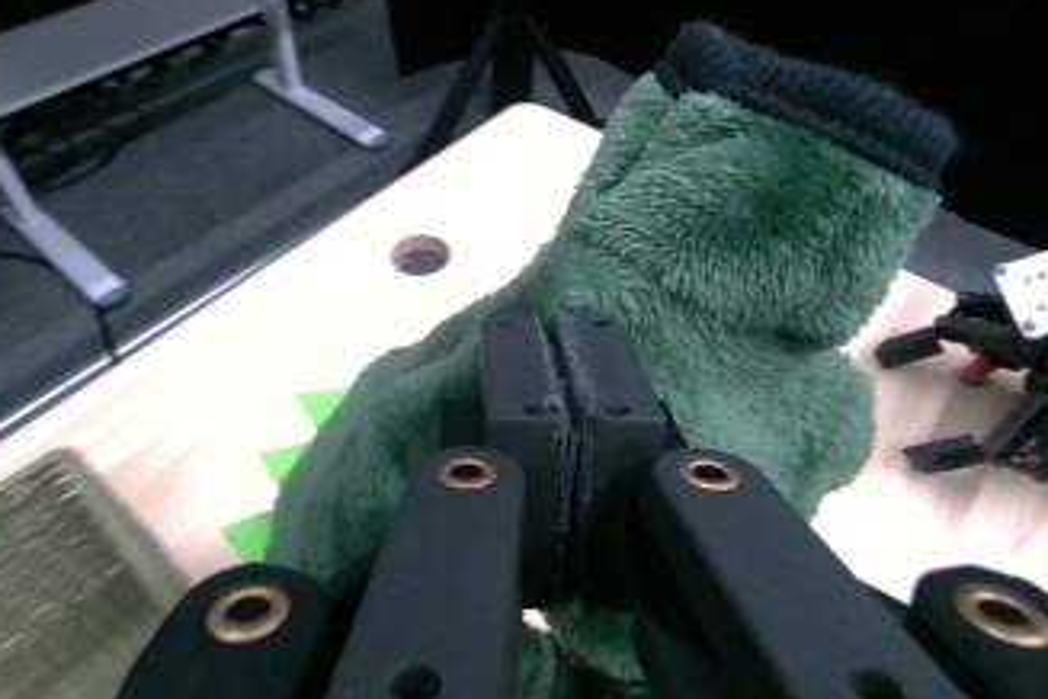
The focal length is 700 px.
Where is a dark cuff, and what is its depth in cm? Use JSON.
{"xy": [825, 101], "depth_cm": 12.4}
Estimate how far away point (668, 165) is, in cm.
12.8
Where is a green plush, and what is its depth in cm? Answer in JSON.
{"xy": [754, 203], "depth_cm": 12.8}
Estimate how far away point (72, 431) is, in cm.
46.3
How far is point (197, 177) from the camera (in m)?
1.696
